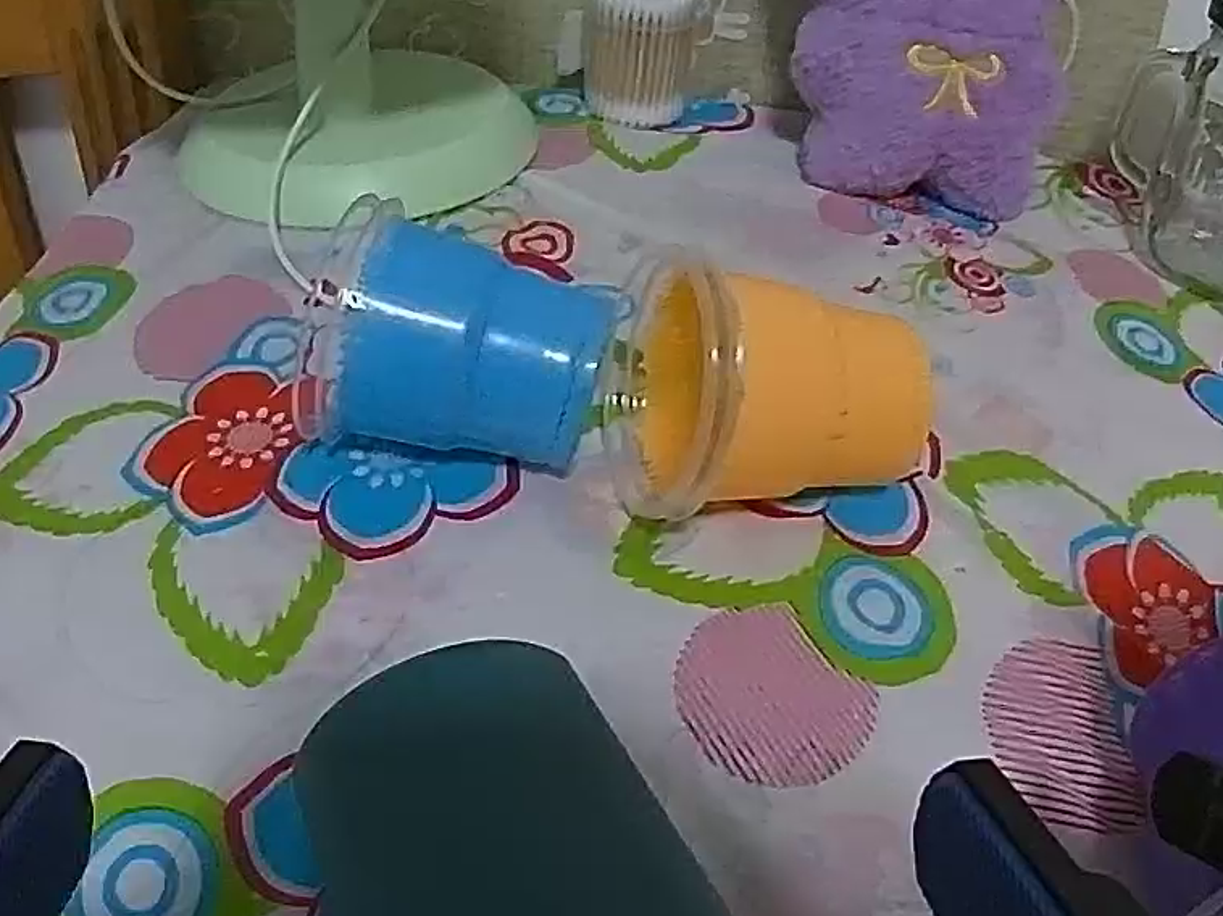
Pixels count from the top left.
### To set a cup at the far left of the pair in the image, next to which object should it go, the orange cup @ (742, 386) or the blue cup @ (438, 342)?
the blue cup

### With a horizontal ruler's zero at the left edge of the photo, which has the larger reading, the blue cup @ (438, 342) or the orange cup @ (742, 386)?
the orange cup

